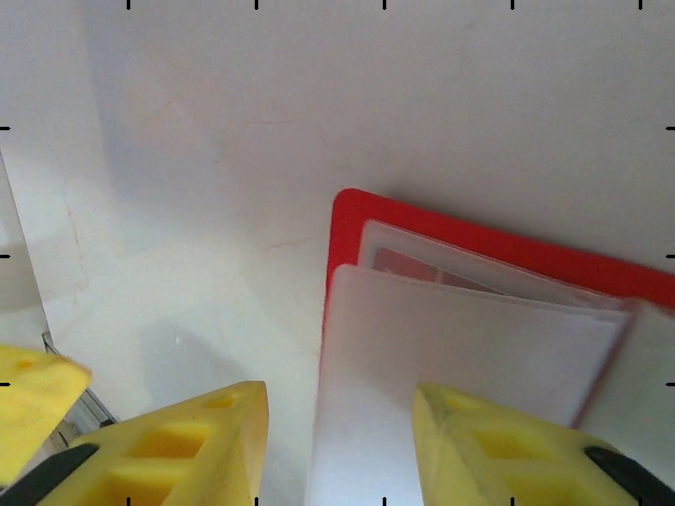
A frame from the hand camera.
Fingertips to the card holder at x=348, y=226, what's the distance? 0.056 m
